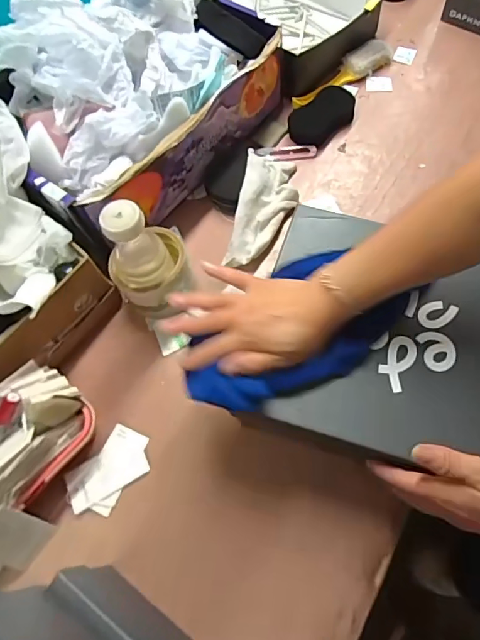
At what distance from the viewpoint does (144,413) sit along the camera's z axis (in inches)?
22.84

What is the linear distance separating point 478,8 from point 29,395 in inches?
36.75

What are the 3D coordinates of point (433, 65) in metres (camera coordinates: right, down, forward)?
(0.354, -0.466, 0.737)

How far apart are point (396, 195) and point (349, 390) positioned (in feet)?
1.00

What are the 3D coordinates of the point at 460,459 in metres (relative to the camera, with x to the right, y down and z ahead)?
(0.181, 0.110, 0.386)

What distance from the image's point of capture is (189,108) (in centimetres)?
55.7

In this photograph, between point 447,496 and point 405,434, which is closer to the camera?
point 447,496

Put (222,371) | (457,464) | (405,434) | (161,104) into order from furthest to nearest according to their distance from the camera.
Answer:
(161,104) → (405,434) → (222,371) → (457,464)

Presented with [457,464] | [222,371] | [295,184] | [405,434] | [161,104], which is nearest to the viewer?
[457,464]

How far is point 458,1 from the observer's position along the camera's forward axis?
731 mm

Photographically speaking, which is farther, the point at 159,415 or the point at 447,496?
the point at 159,415

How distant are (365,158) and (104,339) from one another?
0.46m

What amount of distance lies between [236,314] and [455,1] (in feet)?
2.56

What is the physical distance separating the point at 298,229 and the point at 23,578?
0.44 m

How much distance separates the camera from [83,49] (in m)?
0.51

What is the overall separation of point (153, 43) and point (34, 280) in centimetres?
33.9

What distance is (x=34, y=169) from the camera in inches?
21.16

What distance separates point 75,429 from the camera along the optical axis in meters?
0.54

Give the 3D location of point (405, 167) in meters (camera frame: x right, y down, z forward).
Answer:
(0.259, -0.238, 0.662)

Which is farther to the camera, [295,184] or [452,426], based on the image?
[295,184]

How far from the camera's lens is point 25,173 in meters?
0.52

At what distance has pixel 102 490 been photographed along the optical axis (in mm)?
556

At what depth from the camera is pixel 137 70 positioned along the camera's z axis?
0.60 metres
